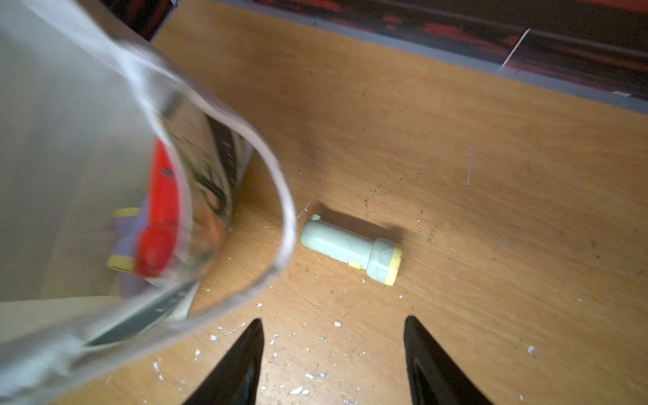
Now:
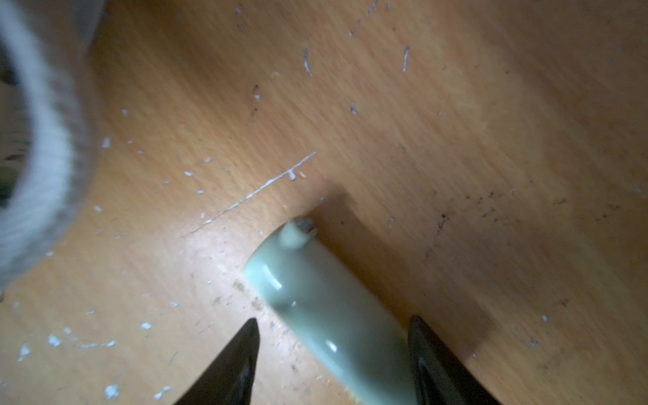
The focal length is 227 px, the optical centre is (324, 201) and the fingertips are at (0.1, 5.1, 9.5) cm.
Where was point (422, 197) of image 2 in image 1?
[356, 197]
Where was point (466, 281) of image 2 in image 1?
[384, 219]
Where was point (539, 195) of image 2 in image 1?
[393, 180]
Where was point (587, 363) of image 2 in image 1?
[443, 230]
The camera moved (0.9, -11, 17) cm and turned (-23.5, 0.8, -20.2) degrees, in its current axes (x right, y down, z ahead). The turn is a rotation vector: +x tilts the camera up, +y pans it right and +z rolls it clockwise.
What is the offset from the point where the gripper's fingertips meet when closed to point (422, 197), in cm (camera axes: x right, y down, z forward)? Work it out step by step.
In image 1: (356, 197)
Lens distortion: small
Corrected for the turn = (356, 197) rotated by (23.5, -0.8, 20.2) degrees = (372, 112)
Shift in y = 112 - 197 = -85 px
Pixels from centre = 112 - 201 = -89 px
Depth = (focal length × move down - pixels from centre × move ahead) / shift = (227 × (-11) - (-89) × 17) / (-85) = (-2497 - (-1513)) / (-85) = -984 / (-85) = 11.6 cm
Right of the camera = (x - centre x) × depth / focal length = (422 - 324) × 11.6 / 227 = 5.0 cm
Down from the camera = (y - centre y) × depth / focal length = (197 - 201) × 11.6 / 227 = -0.2 cm
From the fingertips = (right, down, depth) - fingertips = (5.0, -0.2, 11.6) - (0.1, 5.1, 9.5) = (4.9, -5.3, 2.1) cm
Between the fingers? no
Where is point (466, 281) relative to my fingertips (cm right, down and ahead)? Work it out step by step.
In image 1: (384, 219)
Lens distortion: small
Corrected for the turn = (384, 219) rotated by (23.5, -0.8, 20.2) degrees = (389, 146)
Shift in y = 146 - 281 = -135 px
Pixels from centre = 146 - 201 = -55 px
Depth = (focal length × move down - pixels from centre × move ahead) / shift = (227 × (-11) - (-55) × 17) / (-135) = (-2497 - (-935)) / (-135) = -1562 / (-135) = 11.6 cm
Right of the camera ≈ 7.3 cm
Down from the camera ≈ 3.8 cm
From the fingertips = (right, down, depth) - fingertips = (7.3, 3.8, 11.6) - (0.1, 5.1, 9.5) = (7.2, -1.3, 2.1) cm
Between the fingers? no
